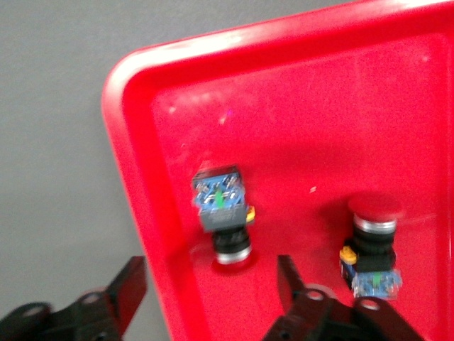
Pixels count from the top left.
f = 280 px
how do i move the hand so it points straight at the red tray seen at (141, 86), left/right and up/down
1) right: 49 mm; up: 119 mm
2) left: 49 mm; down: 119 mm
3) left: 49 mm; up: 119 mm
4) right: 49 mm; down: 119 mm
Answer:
3) left: 49 mm; up: 119 mm
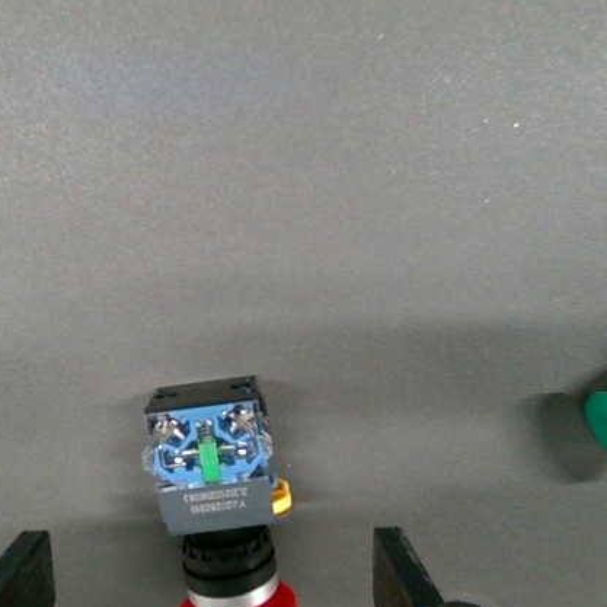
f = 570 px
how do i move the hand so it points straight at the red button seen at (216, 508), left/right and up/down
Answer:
Right: 0 mm; up: 17 mm
